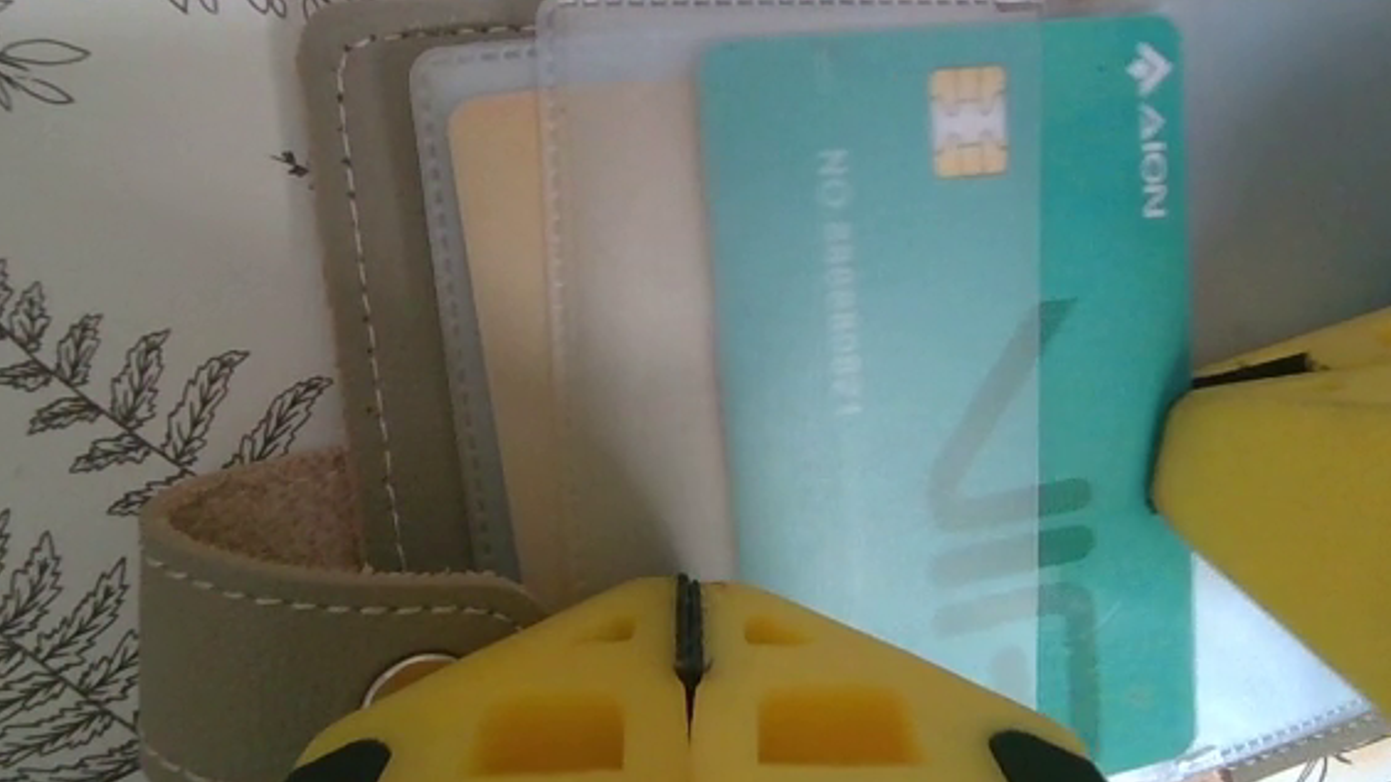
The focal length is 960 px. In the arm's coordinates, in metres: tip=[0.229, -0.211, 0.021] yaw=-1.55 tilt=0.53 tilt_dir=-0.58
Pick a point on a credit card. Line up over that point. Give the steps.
Credit card: pixel (933, 378)
Going straight down, the gripper lands at: (659, 600)
Gap right in the picture ≈ 0.026 m
Gap up in the picture ≈ 0.023 m
Picture right, in the arm's axes = (cos(yaw), sin(yaw)) = (cos(-1.55), sin(-1.55)) = (0.021, -1.000)
Picture up, in the arm's axes = (-sin(yaw), cos(yaw)) = (1.000, 0.021)
Move = gap right · picture right + gap up · picture up = 0.026 · (0.021, -1.000) + 0.023 · (1.000, 0.021) = (0.024, -0.026) m
Goal = tip + move = (0.229, -0.211) + (0.024, -0.026) = (0.253, -0.237) m
Distance to move = √(0.024² + (-0.026)²) = 0.035 m
Lined up before moving (within 0.02 m)? 0.035 ≥ 0.02, so no
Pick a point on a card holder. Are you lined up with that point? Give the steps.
Card holder: pixel (366, 255)
Going straight down, the gripper lands at: (659, 600)
Gap right in the picture ≈ -0.029 m
Gap up in the picture ≈ 0.038 m
Picture right, in the arm's axes = (cos(yaw), sin(yaw)) = (cos(-1.55), sin(-1.55)) = (0.021, -1.000)
Picture up, in the arm's axes = (-sin(yaw), cos(yaw)) = (1.000, 0.021)
Move = gap right · picture right + gap up · picture up = -0.029 · (0.021, -1.000) + 0.038 · (1.000, 0.021) = (0.037, 0.030) m
Goal = tip + move = (0.229, -0.211) + (0.037, 0.030) = (0.266, -0.181) m
Distance to move = √(0.037² + 0.030²) = 0.048 m
Lined up (within 0.02 m)? 0.048 ≥ 0.02, so no
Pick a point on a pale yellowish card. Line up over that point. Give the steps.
Pale yellowish card: pixel (494, 304)
Going straight down, the gripper lands at: (659, 600)
Gap right in the picture ≈ -0.017 m
Gap up in the picture ≈ 0.032 m
Picture right, in the arm's axes = (cos(yaw), sin(yaw)) = (cos(-1.55), sin(-1.55)) = (0.021, -1.000)
Picture up, in the arm's axes = (-sin(yaw), cos(yaw)) = (1.000, 0.021)
Move = gap right · picture right + gap up · picture up = -0.017 · (0.021, -1.000) + 0.032 · (1.000, 0.021) = (0.032, 0.018) m
Goal = tip + move = (0.229, -0.211) + (0.032, 0.018) = (0.261, -0.193) m
Distance to move = √(0.032² + 0.018²) = 0.037 m
Lined up before moving (within 0.02 m)? 0.037 ≥ 0.02, so no
